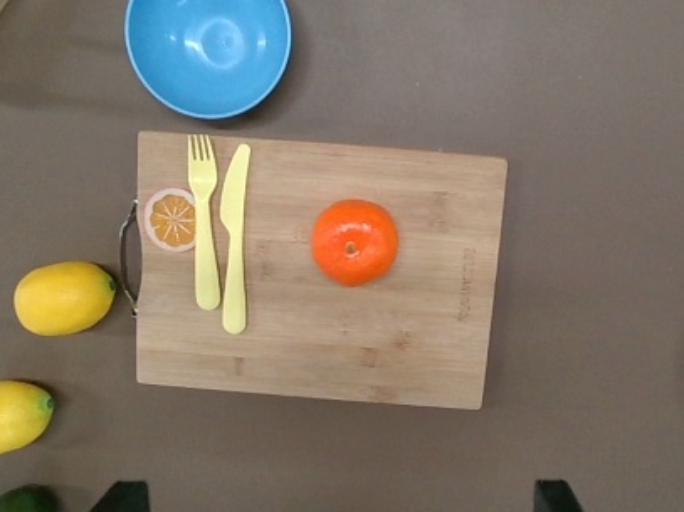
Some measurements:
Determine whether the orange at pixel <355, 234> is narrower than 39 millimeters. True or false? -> False.
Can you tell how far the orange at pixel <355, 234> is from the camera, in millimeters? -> 535 millimeters.
